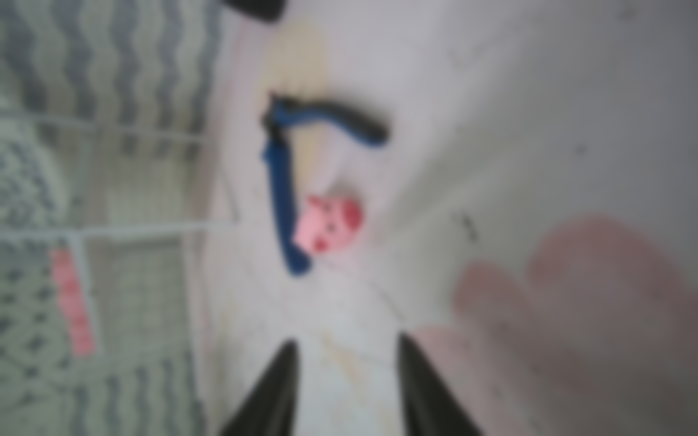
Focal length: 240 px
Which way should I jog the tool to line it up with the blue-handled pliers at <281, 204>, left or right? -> left
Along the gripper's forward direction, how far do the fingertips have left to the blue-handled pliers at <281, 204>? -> 123 mm
